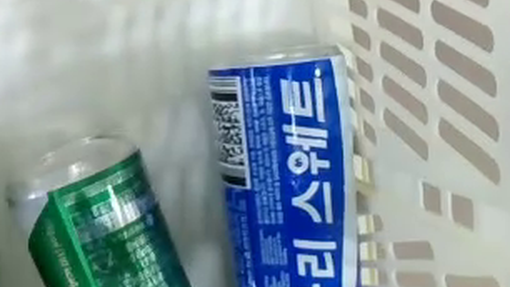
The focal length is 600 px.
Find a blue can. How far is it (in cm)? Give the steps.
Position in the image: (280, 107)
Opposite edges: (228, 228), (355, 213)
Size in pixels = √((355 − 228)² + (228 − 213)²) = 128 px
True size ≈ 4.6 cm
Distance = focal length × true size / size in pixels = 600 × 4.6 / 128 = 21.6 cm
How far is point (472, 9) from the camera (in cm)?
14.5
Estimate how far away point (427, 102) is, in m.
0.176
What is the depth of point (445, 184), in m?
0.175
